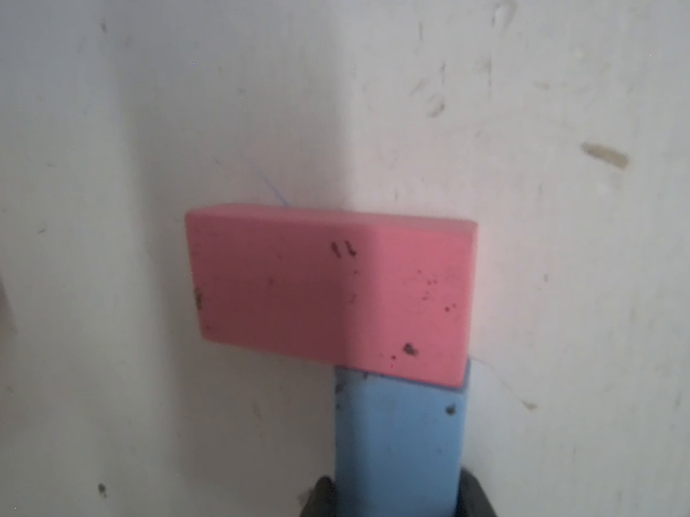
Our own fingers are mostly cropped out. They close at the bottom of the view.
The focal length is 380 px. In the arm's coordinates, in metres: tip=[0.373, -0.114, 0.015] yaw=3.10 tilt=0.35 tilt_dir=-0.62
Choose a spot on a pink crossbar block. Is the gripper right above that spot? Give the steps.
Pink crossbar block: at (332, 290)
Going straight down, the gripper lands at: (395, 490)
Offset right in the image ≈ -0.010 m
Offset up in the image ≈ 0.052 m
Image right, in the arm's axes = (cos(yaw), sin(yaw)) = (cos(3.10), sin(3.10)) = (-0.999, 0.042)
Image up, in the arm's axes = (-sin(yaw), cos(yaw)) = (-0.042, -0.999)
Move = offset right × image right + offset up × image up = -0.010 × (-0.999, 0.042) + 0.052 × (-0.042, -0.999) = (0.008, -0.052) m
New position = tip + move = (0.373, -0.114) + (0.008, -0.052) = (0.381, -0.166) m
Distance to move = √(0.008² + (-0.052)²) = 0.053 m
Lined up (within 0.02 m)? 0.053 ≥ 0.02, so no
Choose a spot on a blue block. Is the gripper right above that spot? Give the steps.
Blue block: at (398, 427)
Going straight down, the gripper lands at: (395, 490)
Offset right in the image ≈ 0.003 m
Offset up in the image ≈ 0.025 m
Image right, in the arm's axes = (cos(yaw), sin(yaw)) = (cos(3.10), sin(3.10)) = (-0.999, 0.042)
Image up, in the arm's axes = (-sin(yaw), cos(yaw)) = (-0.042, -0.999)
Move = offset right × image right + offset up × image up = 0.003 × (-0.999, 0.042) + 0.025 × (-0.042, -0.999) = (-0.004, -0.025) m
New position = tip + move = (0.373, -0.114) + (-0.004, -0.025) = (0.369, -0.139) m
Distance to move = √((-0.004)² + (-0.025)²) = 0.025 m
Lined up (within 0.02 m)? 0.025 ≥ 0.02, so no
